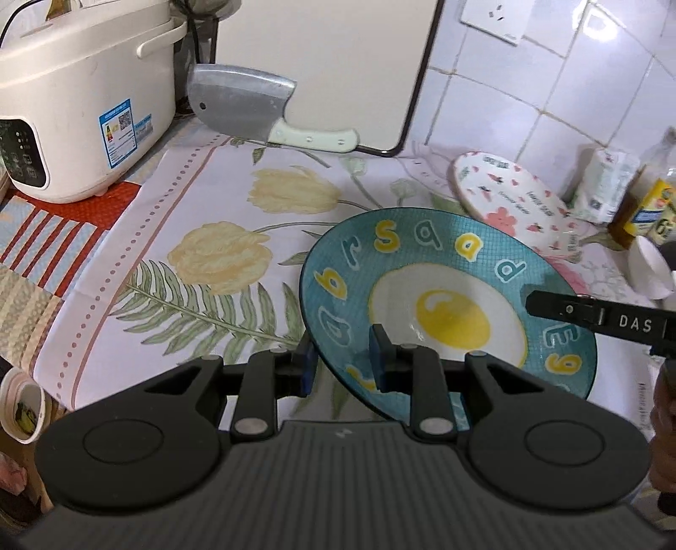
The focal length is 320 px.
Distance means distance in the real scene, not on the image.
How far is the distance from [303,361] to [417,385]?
0.040m

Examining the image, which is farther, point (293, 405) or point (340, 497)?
point (293, 405)

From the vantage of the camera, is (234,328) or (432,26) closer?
(234,328)

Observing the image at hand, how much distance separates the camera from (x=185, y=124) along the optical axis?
39.1 centimetres

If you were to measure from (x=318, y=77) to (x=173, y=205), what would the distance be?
0.754 feet

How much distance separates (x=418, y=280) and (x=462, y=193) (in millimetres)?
202

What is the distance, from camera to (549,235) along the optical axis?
1.188 ft

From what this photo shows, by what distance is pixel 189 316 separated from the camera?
240 millimetres

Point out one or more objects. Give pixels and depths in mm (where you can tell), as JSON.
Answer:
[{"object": "white cutting board", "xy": [321, 64], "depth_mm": 329}, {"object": "cleaver", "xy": [253, 106], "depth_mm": 367}, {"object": "teal plate", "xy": [448, 296], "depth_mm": 208}, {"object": "small cup", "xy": [23, 406]}, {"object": "cream rice cooker", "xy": [80, 106]}]

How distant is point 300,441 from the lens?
57 mm

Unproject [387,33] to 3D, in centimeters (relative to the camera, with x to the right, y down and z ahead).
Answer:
(5.2, -25.9, 29.0)

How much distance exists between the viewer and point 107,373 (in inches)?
7.32

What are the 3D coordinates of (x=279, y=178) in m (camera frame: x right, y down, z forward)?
(-0.071, -0.095, 0.351)

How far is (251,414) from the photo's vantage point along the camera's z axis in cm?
6.5

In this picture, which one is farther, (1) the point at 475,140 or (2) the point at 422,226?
(1) the point at 475,140

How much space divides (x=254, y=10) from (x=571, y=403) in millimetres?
435

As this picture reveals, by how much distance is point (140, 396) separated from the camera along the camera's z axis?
62mm

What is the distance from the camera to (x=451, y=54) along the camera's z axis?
1.071ft
